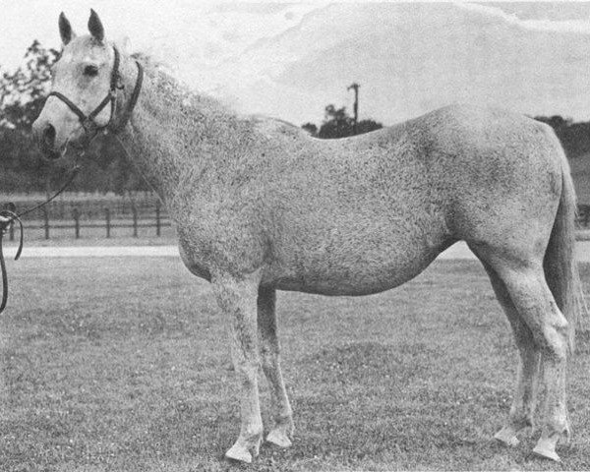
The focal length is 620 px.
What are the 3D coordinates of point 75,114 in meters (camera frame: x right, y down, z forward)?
(-1.33, -0.74, 3.73)

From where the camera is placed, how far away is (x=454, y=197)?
3.91m

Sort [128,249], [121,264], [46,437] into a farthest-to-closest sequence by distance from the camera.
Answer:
[128,249] → [121,264] → [46,437]

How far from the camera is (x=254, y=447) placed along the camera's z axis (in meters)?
4.17

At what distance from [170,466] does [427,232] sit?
7.50ft

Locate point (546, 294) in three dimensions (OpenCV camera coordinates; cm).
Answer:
(159, 37, 388)

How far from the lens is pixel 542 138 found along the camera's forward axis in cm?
395

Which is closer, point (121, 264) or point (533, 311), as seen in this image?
point (533, 311)

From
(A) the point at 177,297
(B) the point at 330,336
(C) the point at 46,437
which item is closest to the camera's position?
(C) the point at 46,437

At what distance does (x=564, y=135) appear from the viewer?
1189 centimetres

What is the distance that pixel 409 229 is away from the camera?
13.0ft

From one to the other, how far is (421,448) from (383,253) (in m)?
1.48

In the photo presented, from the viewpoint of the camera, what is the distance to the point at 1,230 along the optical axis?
162 inches

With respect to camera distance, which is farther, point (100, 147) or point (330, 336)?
point (100, 147)

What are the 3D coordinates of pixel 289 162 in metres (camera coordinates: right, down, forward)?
(-0.04, -0.49, 4.08)

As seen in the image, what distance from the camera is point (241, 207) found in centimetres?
397

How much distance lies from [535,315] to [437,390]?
2165 mm

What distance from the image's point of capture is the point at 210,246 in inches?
156

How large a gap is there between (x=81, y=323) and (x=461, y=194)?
6.87 m

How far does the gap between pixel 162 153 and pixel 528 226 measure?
7.88 ft

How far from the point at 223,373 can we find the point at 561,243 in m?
3.83

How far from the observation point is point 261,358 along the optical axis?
14.8 ft

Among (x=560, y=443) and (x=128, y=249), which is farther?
(x=128, y=249)
